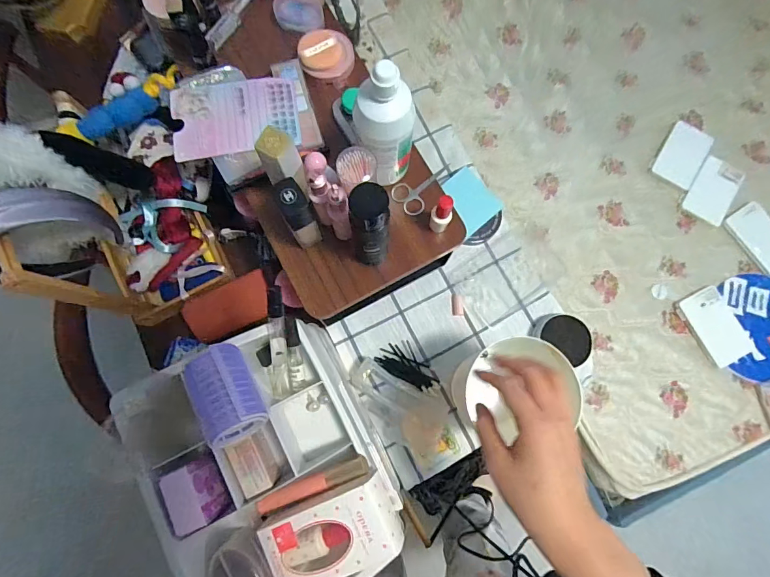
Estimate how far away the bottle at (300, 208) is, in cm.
44.4
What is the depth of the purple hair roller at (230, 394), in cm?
33.2
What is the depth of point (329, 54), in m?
0.515
